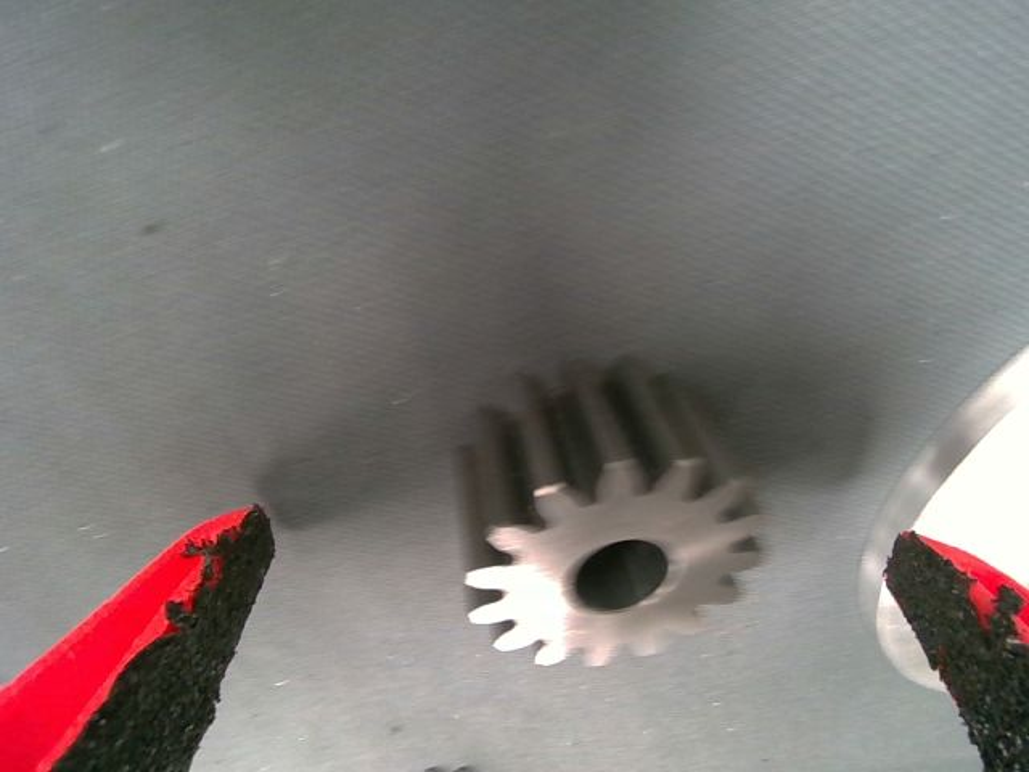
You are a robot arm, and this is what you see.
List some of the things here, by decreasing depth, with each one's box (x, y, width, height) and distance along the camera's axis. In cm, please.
- round white metal object: [859, 349, 170, 341]; 11.2 cm
- metal gear: [461, 360, 298, 306]; 7.8 cm

